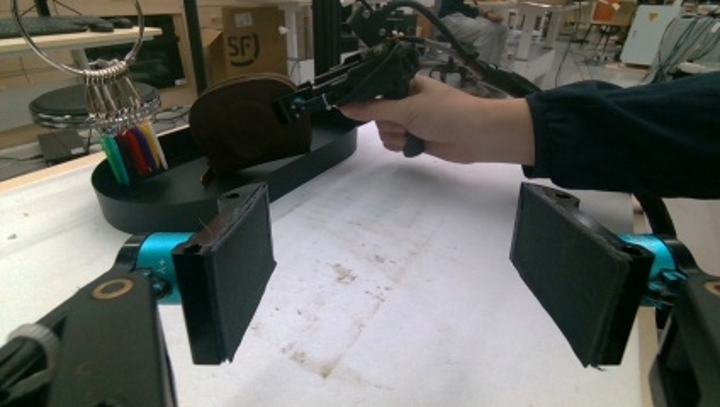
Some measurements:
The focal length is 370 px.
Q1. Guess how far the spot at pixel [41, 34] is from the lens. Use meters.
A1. From where the picture was taken, the spot at pixel [41, 34] is about 1.18 meters away.

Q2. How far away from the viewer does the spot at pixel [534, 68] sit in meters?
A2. The camera sees the spot at pixel [534, 68] at a depth of 2.63 meters.

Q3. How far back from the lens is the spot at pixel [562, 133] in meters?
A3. The photo places the spot at pixel [562, 133] at a depth of 0.31 meters.

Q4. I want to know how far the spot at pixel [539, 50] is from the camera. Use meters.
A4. The distance between the lens and the spot at pixel [539, 50] is 2.73 meters.

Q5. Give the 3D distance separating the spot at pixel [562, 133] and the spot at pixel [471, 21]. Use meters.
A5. The direct distance between the spot at pixel [562, 133] and the spot at pixel [471, 21] works out to 3.11 meters.

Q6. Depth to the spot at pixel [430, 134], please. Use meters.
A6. The photo places the spot at pixel [430, 134] at a depth of 0.34 meters.

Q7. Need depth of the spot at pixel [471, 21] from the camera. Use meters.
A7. In this image, the depth of the spot at pixel [471, 21] is roughly 2.97 meters.

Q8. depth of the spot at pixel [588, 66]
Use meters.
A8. The distance from the camera to the spot at pixel [588, 66] is 3.37 meters.

